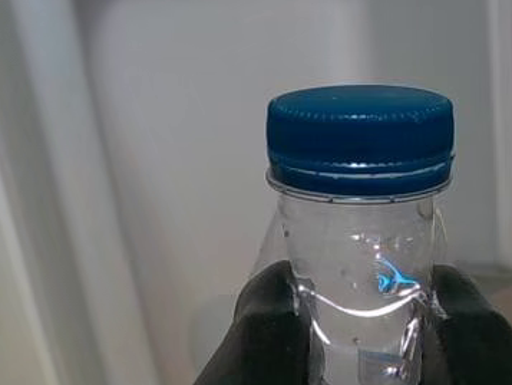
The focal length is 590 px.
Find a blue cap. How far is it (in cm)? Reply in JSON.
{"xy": [360, 137], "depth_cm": 7.6}
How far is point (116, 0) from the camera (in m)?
0.169
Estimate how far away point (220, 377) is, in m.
0.070
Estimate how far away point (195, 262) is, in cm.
20.1
